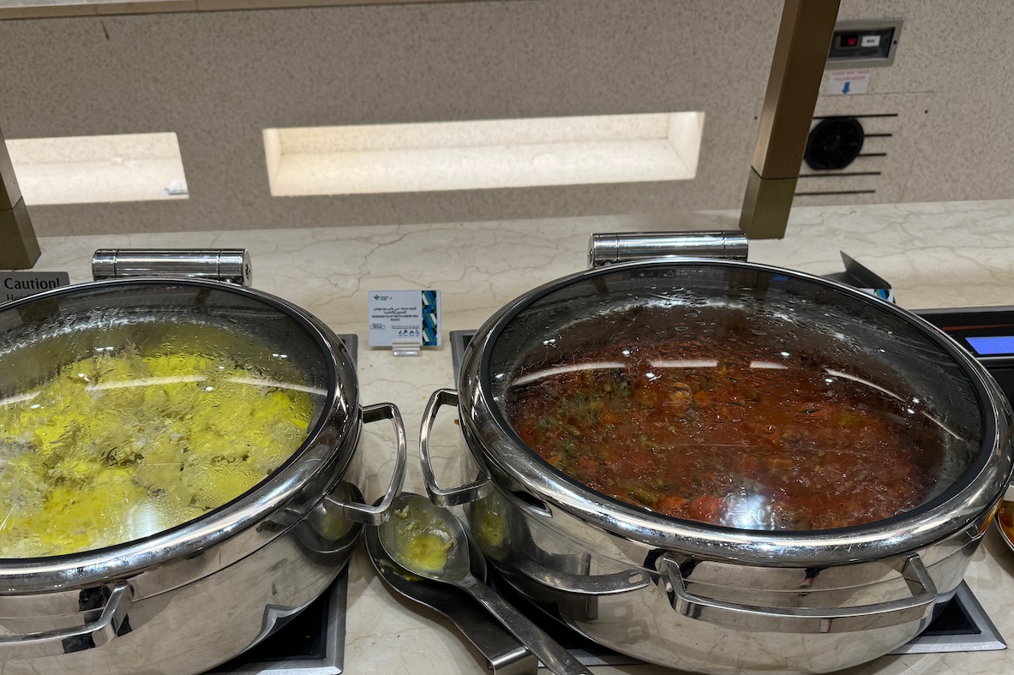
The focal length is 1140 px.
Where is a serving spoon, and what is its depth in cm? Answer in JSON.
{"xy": [450, 563], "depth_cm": 93.4}
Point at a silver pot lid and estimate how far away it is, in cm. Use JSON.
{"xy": [87, 433], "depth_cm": 89.5}
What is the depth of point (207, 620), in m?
0.82
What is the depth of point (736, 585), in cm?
77.0
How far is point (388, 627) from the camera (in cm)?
91.4
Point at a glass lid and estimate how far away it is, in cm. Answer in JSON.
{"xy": [735, 396], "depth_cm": 90.5}
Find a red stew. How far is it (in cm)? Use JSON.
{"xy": [728, 433], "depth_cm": 86.9}
